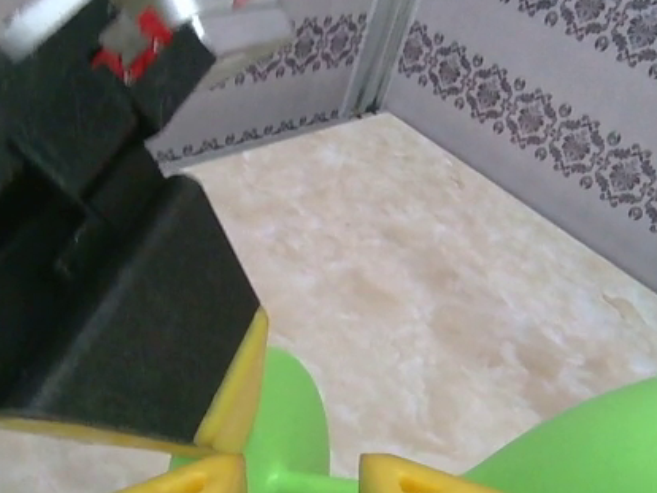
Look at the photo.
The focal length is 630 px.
Which of the thin stem seen at (x=326, y=489) and the spot at pixel (x=568, y=10) is the camera farther from?
=> The spot at pixel (x=568, y=10)
Would you say the spot at pixel (x=37, y=409) sits under 54 mm away from the camera?
=> No
Can you estimate how far the thin stem seen at (x=326, y=489) is from the spot at pixel (x=326, y=482), in mm?
=> Approximately 2 mm
Depth reading at the spot at pixel (x=424, y=203), in mm?
=> Approximately 660 mm
By what amount is the spot at pixel (x=427, y=75) deeper than the spot at pixel (x=326, y=482), in mm?
=> Approximately 629 mm
How far into the scene is the spot at pixel (x=356, y=428), counting from the camera, in mm?
=> Approximately 423 mm
Is the spot at pixel (x=626, y=148) less than 1500 mm away from where the picture was taken?
=> Yes
How far is the spot at pixel (x=427, y=75) away from the spot at pixel (x=626, y=148), in mm?
=> Approximately 255 mm
